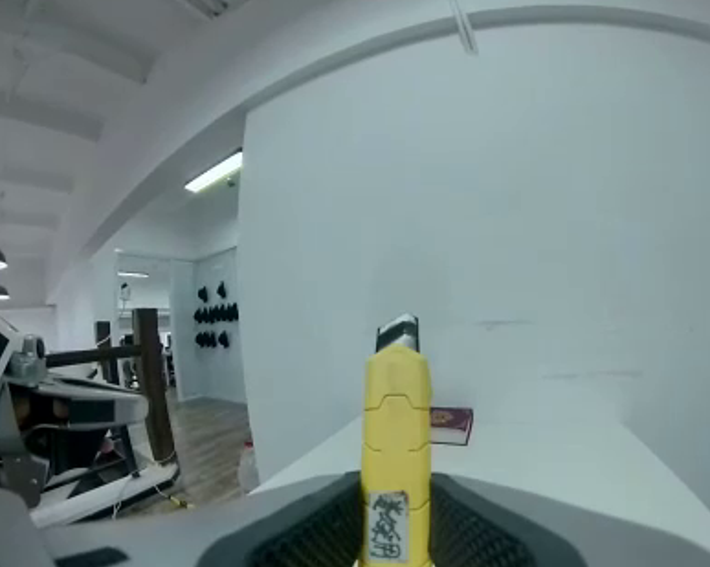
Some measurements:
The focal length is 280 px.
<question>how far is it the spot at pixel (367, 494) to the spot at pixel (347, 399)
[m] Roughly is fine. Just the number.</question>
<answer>0.86</answer>
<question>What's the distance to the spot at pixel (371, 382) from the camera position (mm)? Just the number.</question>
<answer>109</answer>
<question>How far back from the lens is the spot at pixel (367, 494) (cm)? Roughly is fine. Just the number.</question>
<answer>9</answer>
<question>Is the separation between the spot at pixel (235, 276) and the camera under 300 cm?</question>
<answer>no</answer>
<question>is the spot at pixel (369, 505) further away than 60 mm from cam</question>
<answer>yes</answer>
